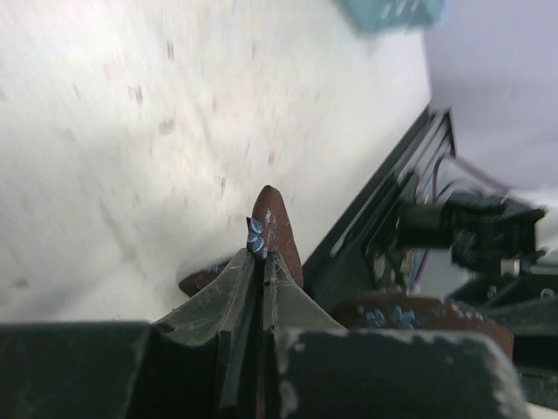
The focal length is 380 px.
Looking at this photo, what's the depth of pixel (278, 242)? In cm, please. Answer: About 14.8 centimetres from the camera.
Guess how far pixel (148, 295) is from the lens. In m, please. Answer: I'd estimate 0.212 metres.
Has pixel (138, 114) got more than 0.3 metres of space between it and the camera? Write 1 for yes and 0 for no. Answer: 0
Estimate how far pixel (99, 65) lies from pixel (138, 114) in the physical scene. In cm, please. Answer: approx 3.0 centimetres
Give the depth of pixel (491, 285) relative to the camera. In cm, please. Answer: It's roughly 23.0 centimetres from the lens.
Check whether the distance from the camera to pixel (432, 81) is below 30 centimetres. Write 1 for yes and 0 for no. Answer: 0
